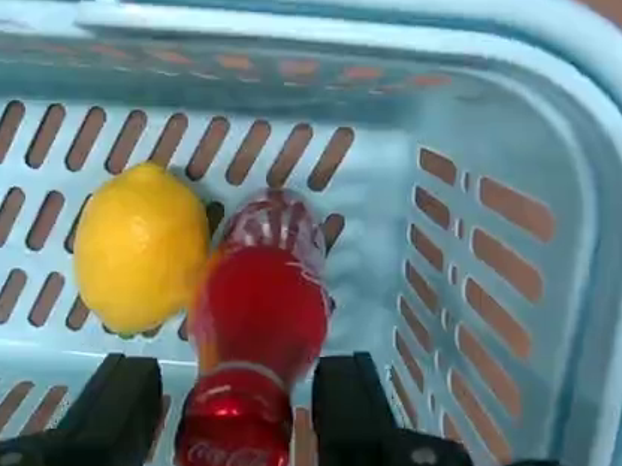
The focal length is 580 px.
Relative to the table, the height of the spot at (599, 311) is 171mm.
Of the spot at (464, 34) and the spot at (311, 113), the spot at (311, 113) is lower.
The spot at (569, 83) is 178mm above the table.
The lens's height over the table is 306mm.
